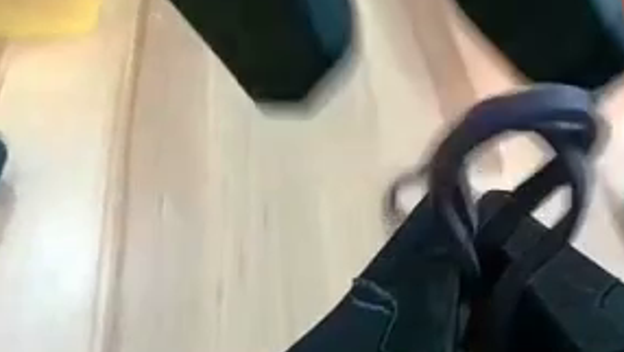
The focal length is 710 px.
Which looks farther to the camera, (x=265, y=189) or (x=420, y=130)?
(x=420, y=130)

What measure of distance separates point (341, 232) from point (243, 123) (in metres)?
0.071

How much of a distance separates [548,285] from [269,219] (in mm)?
220

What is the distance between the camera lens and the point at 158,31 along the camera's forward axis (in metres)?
0.358

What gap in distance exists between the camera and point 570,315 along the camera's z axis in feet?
0.219

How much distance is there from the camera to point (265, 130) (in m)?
0.323

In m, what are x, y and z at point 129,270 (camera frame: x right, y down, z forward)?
(-0.064, 0.033, 0.269)

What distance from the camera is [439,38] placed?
0.383 meters

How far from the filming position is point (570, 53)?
74 mm

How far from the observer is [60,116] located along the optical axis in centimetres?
31.5

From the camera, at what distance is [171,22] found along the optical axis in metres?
0.365

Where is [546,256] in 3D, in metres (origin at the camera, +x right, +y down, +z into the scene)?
(0.027, 0.009, 0.080)

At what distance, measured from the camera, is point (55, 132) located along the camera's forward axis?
0.309 metres

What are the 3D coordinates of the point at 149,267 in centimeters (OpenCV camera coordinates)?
(-5.7, 3.2, 27.1)

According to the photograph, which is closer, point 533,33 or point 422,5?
point 533,33

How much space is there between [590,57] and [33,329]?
0.224 metres

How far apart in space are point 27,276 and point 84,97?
90 millimetres

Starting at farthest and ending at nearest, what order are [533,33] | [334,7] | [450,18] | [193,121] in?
[450,18], [193,121], [533,33], [334,7]

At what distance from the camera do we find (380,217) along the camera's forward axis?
0.296 meters

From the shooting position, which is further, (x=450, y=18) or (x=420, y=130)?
(x=450, y=18)

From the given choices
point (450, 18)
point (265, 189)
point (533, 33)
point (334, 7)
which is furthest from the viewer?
point (450, 18)

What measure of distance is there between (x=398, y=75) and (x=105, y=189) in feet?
0.492

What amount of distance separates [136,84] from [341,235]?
0.120 meters
